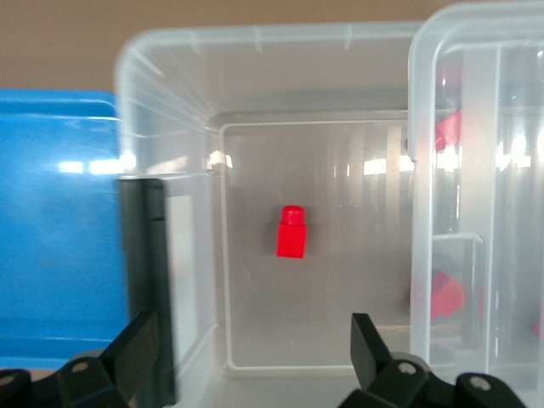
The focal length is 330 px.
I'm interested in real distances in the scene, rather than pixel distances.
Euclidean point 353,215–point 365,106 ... 5.1 in.
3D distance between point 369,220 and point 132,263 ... 10.9 in.
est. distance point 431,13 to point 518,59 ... 7.7 in.
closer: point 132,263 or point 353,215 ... Point 132,263.
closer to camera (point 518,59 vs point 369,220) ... Point 518,59.
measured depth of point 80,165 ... 15.8 in.
